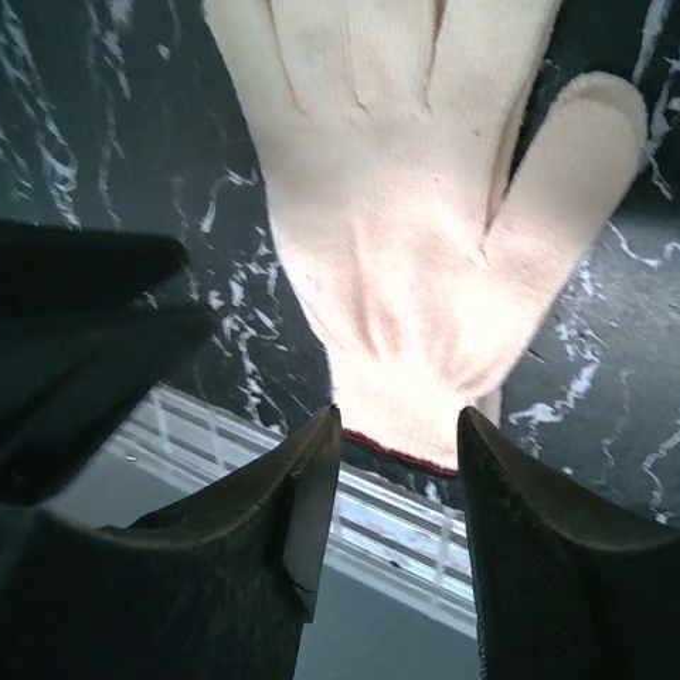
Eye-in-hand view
The axial distance from the jaws to the glove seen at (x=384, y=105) is 10.6 cm.
The off-center distance of the glove from the gripper centerline is 0.6 cm to the left.
